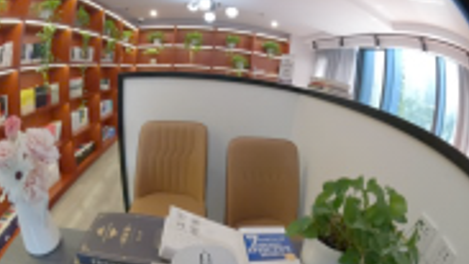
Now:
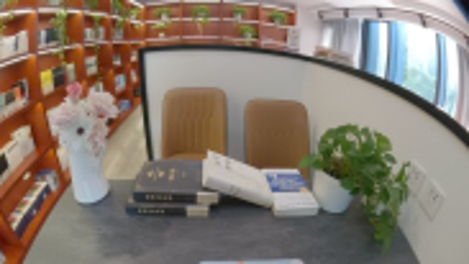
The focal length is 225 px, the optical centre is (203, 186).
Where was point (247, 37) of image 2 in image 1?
[239, 67]
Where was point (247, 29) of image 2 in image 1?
[239, 59]
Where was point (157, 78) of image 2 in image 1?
[135, 107]
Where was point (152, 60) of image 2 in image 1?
[132, 88]
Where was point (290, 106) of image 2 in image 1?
[279, 145]
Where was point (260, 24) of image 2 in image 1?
[252, 54]
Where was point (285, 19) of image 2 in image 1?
[279, 49]
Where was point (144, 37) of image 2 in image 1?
[135, 62]
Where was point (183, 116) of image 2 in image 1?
[160, 152]
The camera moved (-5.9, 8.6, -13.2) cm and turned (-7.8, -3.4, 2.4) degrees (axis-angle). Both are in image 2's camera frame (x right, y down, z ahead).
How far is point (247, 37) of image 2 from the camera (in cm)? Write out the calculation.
Same point in image 1: (239, 67)
Lens distortion: too large to triangulate
Depth ≈ 366.4 cm
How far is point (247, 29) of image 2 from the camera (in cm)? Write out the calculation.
Same point in image 1: (239, 59)
Lens distortion: too large to triangulate
Depth ≈ 356.1 cm
